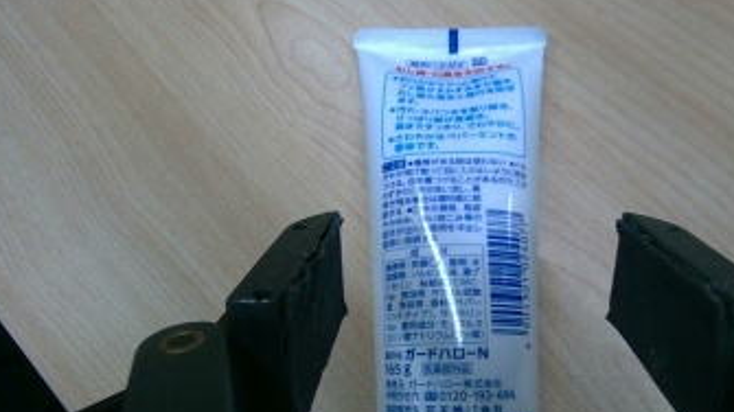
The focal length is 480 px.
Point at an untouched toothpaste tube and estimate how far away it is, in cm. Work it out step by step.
Location: (450, 248)
Edges: (373, 252), (531, 252)
Apparent size = 531 - 373 = 158 px
Real size: about 4.1 cm
Depth = focal length * real size / apparent size = 480 * 4.1 / 158 = 12.5 cm
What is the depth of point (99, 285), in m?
0.150
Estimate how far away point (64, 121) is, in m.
0.161
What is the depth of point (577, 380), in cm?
14.1
